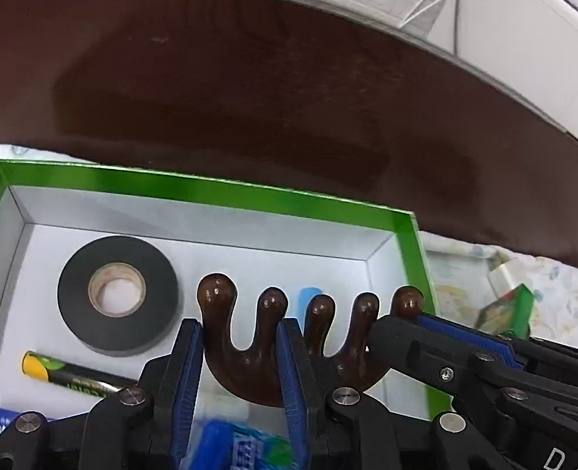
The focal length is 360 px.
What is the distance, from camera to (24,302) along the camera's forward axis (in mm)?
160

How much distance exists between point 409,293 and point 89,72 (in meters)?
0.182

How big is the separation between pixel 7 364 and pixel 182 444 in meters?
0.149

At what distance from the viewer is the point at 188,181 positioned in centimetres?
17.3

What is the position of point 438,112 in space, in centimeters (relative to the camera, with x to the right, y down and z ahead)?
(8.9, -7.0, 18.6)

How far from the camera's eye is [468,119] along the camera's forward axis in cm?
19.0

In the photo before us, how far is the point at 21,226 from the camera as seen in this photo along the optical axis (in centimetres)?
18.1

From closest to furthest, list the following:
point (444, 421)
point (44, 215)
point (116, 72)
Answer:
1. point (444, 421)
2. point (116, 72)
3. point (44, 215)

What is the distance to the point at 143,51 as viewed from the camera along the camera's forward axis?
144 millimetres

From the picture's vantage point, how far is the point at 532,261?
32.4cm

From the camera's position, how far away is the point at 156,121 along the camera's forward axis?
18.0 centimetres

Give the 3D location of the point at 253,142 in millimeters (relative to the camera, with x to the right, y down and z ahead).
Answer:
(-20, -53, 200)

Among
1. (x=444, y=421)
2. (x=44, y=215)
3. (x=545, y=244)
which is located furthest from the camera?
(x=545, y=244)

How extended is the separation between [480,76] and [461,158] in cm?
6.4

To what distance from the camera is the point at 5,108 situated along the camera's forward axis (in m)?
0.151

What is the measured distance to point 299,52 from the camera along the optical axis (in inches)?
6.06

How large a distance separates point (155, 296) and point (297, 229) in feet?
0.300

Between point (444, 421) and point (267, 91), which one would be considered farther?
point (267, 91)

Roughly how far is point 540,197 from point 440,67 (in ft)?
0.578

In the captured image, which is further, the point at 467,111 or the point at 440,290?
the point at 440,290

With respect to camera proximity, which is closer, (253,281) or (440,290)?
(253,281)

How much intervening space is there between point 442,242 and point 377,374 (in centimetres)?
17.8

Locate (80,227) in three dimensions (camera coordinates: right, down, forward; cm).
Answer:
(-12.8, -0.5, 19.2)
